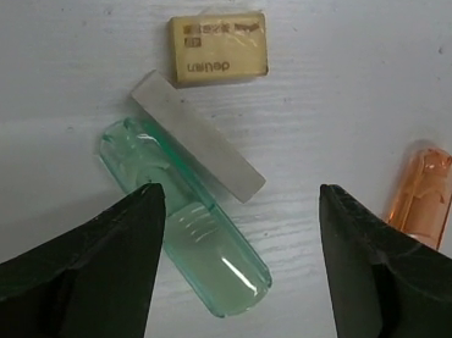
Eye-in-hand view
Question: From the orange tube, is the gripper toward the left or right edge of the image?
Answer: Left.

Question: In the frame, are the gripper jaws left or right of the white bar?
Answer: Right.

Question: With the yellow eraser as the goal, is the required motion of the orange tube to the left or to the right in the image?
Answer: Left.

Question: In screen terms, is the orange tube up or down from the white bar?
Answer: Down.

Question: As seen in the frame, should the white bar be carried up or down to reach the yellow eraser?
Answer: Up.

Question: Would the fingertips undershoot the level of the yellow eraser were the gripper moved 2 cm forward along its axis? Write 1 for yes and 0 for no.
Answer: 1

